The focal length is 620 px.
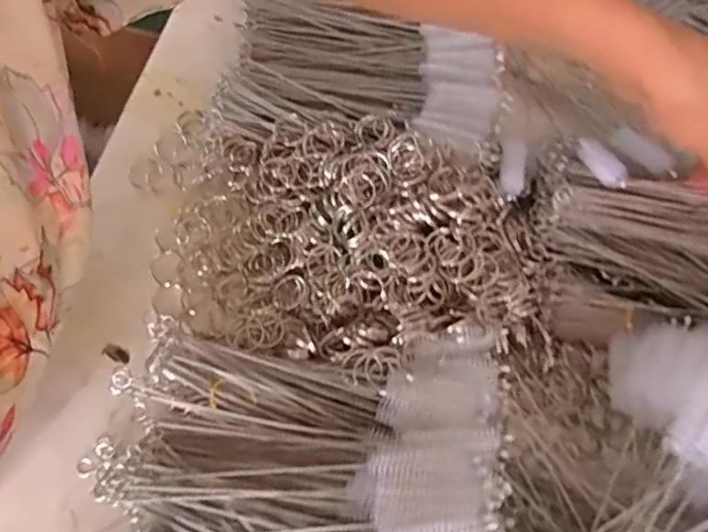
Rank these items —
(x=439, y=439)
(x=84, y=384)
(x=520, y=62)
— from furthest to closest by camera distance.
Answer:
(x=520, y=62)
(x=84, y=384)
(x=439, y=439)

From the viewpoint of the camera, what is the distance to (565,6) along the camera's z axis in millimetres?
339

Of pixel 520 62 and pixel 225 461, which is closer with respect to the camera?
pixel 225 461

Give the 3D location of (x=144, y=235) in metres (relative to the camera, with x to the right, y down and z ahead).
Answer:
(-0.148, -0.021, 0.426)

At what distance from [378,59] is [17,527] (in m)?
0.407

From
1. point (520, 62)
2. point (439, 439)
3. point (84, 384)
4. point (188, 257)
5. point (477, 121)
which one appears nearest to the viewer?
point (439, 439)

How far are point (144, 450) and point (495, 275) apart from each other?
0.238 meters

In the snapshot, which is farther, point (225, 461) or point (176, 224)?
point (176, 224)

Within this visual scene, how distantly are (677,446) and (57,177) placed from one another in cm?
33.1

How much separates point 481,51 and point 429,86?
0.059m

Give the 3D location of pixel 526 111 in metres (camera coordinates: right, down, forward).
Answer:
(0.148, -0.135, 0.550)

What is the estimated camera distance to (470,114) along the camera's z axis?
466 millimetres

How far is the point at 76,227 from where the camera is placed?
0.293 m

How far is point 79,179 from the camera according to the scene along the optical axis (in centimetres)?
28.4

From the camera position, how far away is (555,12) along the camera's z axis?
0.344m

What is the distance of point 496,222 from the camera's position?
42.5 centimetres

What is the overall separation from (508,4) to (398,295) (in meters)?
0.182

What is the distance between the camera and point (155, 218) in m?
0.432

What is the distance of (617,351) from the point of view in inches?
16.43

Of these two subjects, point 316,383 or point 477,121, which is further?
point 477,121

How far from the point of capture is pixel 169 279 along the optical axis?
418mm

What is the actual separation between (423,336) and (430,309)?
22 mm

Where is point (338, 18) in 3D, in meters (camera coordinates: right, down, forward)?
(-0.013, -0.201, 0.500)
